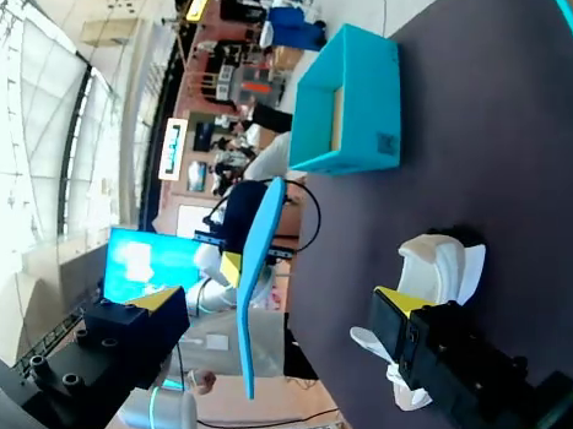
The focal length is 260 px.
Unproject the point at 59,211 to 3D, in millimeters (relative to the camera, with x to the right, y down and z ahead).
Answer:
(-4981, 38, 4062)

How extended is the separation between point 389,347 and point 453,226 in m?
0.34

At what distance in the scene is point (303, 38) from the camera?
116.29 inches

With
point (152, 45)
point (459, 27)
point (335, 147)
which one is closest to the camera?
point (459, 27)

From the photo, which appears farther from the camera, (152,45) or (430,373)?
(152,45)

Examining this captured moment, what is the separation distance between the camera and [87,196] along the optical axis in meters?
4.92

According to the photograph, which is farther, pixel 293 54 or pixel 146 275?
pixel 293 54

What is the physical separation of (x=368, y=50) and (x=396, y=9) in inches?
71.60

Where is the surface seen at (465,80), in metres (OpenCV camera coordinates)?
(0.290, -0.208, 0.298)

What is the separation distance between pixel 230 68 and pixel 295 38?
2534mm

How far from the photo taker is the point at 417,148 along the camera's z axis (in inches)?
16.83

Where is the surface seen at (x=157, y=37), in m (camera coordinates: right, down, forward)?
(-3.465, -4.718, 5.100)

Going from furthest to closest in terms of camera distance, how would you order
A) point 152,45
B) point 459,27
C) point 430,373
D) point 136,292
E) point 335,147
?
1. point 152,45
2. point 136,292
3. point 335,147
4. point 459,27
5. point 430,373

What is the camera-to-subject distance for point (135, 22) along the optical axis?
421.6 centimetres

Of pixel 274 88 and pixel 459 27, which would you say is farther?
pixel 274 88

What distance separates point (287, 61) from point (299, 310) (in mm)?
4583

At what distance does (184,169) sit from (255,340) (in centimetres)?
618.2

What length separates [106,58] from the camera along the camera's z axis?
167.53 inches

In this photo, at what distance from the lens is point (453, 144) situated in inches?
13.44

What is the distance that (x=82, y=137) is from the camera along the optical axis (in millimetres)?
4467

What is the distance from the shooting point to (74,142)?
13.785 feet

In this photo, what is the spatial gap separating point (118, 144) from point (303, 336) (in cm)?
650.6

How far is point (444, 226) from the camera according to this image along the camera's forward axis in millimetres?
357
